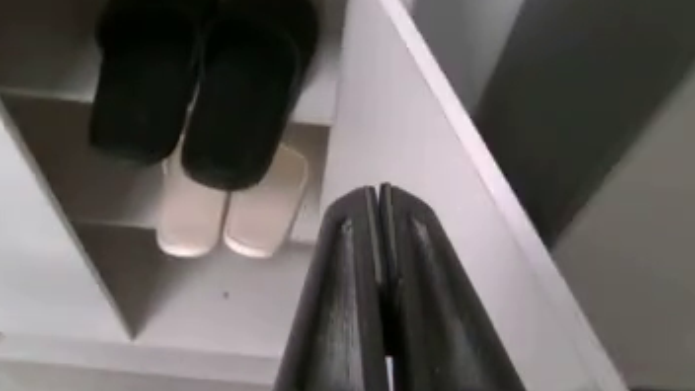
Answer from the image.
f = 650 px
The camera depth at the surface at (x=502, y=127) is 810 mm.
The camera depth at the surface at (x=99, y=390) is 1084 mm.
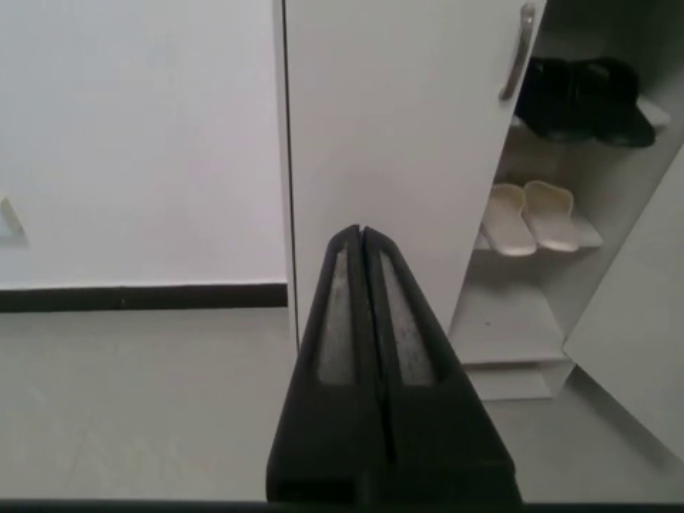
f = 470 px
The camera depth at the surface at (x=89, y=405) is 988 mm.
The camera depth at the surface at (x=549, y=319) is 1024 mm.
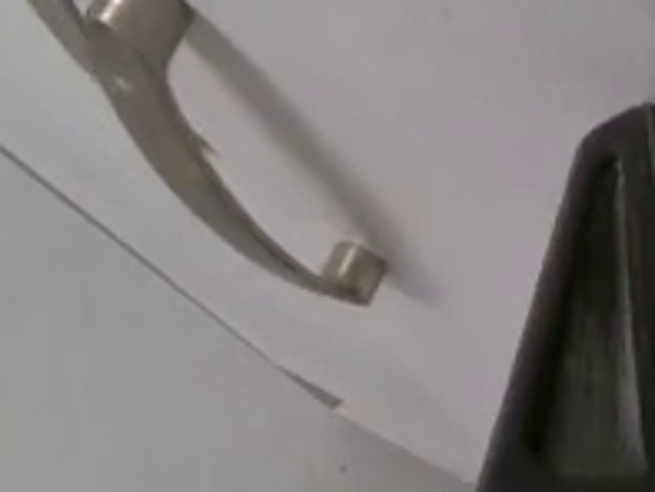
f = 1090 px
The camera depth at the surface at (x=71, y=460) is 1103 mm.
The camera depth at the surface at (x=360, y=470) is 999 mm.
